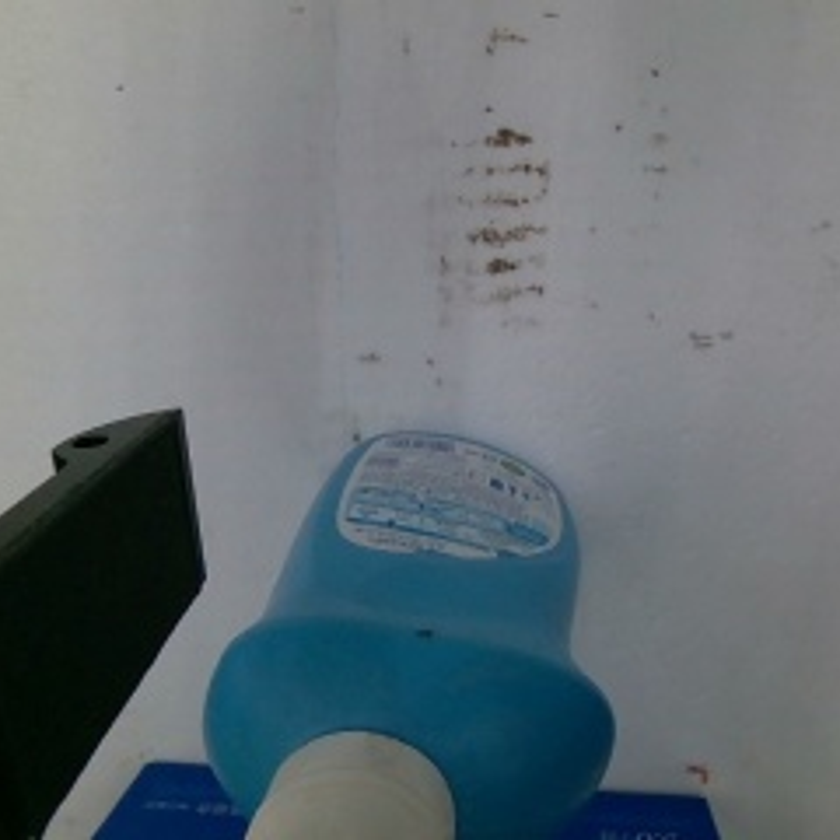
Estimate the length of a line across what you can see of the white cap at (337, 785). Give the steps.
Physical size ~ 2.8 cm
Opposite edges: (271, 785), (446, 785)
Apparent size = 446 - 271 = 175 px
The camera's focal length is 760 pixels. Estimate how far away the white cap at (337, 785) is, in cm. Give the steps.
Depth = focal length * physical size / apparent size = 760 * 2.8 / 175 = 12.2 cm
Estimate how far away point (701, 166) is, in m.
0.275
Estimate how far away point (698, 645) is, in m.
0.317
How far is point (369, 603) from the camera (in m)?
0.158
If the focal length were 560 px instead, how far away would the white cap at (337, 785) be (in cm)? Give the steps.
Depth = focal length * physical size / apparent size = 560 * 2.8 / 175 = 9.0 cm
